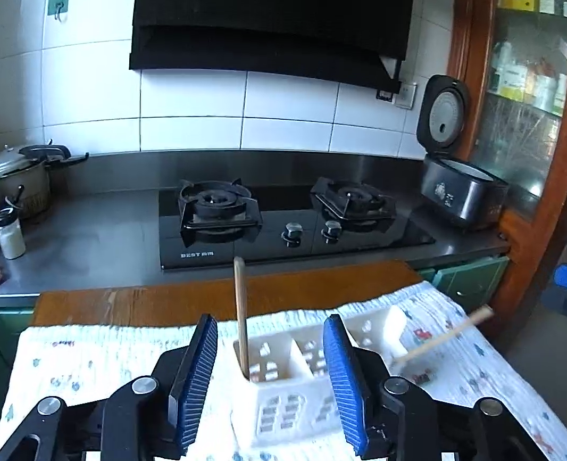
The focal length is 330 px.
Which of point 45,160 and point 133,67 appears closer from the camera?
point 45,160

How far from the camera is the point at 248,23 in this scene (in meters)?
0.783

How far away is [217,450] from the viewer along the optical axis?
30.5cm

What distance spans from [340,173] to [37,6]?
1.206 meters

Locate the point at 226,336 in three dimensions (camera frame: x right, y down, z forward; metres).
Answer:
(-0.085, 0.160, 0.472)

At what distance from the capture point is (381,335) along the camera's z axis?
1.193 feet

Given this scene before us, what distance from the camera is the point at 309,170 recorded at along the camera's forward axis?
1150 millimetres

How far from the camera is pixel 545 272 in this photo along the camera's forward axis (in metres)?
0.948

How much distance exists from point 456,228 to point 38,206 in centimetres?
130.1

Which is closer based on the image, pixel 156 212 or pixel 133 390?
pixel 133 390

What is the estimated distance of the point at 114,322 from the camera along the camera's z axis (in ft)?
1.503

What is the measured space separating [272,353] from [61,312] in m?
0.391

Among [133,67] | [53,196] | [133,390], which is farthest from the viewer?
[53,196]

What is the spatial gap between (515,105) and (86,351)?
1.453 m

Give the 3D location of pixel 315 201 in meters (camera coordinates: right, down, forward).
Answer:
(0.102, -0.092, 1.033)

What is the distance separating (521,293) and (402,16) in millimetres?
1054

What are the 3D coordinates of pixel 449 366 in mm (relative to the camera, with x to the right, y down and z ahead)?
(272, 217, 451)

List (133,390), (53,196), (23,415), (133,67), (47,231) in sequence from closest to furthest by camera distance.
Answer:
(133,390), (23,415), (47,231), (133,67), (53,196)

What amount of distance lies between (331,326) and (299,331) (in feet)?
0.717

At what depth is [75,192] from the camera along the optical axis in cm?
88.5

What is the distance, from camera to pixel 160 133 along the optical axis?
94.2 centimetres

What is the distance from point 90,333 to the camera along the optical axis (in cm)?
42.4

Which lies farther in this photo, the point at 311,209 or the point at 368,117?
the point at 368,117
